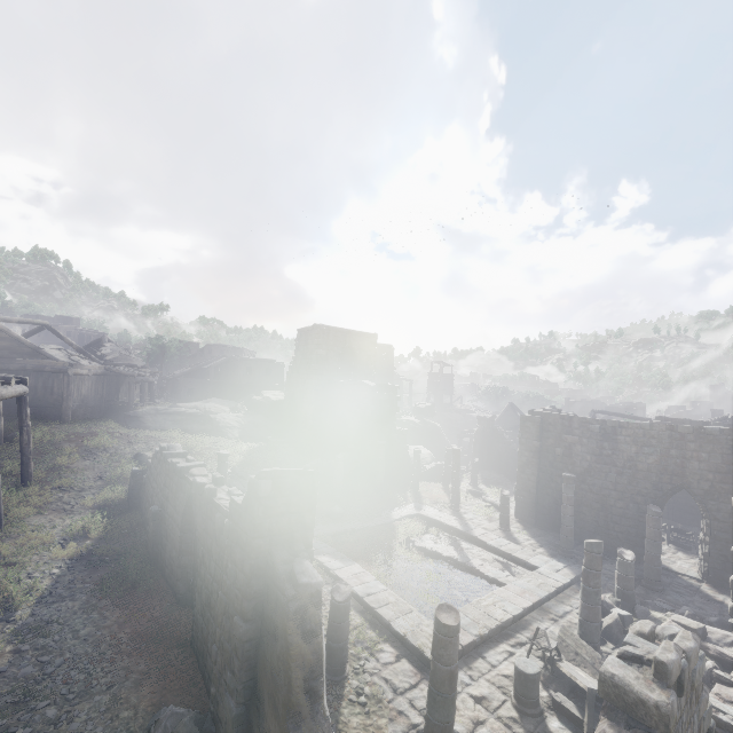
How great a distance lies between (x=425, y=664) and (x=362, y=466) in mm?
16581

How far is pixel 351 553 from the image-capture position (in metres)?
16.7

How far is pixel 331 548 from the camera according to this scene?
1633cm

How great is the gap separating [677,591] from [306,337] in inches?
1079

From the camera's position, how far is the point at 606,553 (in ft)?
62.2

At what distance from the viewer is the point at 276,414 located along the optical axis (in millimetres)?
35844

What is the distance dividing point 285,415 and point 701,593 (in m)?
28.9

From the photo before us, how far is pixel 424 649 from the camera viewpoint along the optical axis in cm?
1033

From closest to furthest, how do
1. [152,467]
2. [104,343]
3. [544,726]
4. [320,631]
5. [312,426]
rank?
[320,631], [544,726], [152,467], [312,426], [104,343]

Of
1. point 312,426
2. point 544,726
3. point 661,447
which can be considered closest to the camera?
point 544,726

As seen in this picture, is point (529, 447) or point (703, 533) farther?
point (529, 447)

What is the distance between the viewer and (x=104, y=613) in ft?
34.5

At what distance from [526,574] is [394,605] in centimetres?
761

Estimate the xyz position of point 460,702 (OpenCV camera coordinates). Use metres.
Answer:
(2.35, 8.38, 9.13)

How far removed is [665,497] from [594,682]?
1231cm

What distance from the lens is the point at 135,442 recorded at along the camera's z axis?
24234 mm

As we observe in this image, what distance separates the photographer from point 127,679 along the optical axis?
8.52 metres

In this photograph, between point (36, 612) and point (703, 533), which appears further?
point (703, 533)

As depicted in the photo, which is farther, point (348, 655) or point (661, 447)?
point (661, 447)

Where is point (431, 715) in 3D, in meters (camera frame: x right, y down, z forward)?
(1.22, 6.58, 6.92)

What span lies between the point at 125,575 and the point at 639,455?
22.8 metres

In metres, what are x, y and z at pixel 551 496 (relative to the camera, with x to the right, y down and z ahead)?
(10.98, 7.71, 21.75)

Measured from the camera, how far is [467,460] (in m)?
44.1
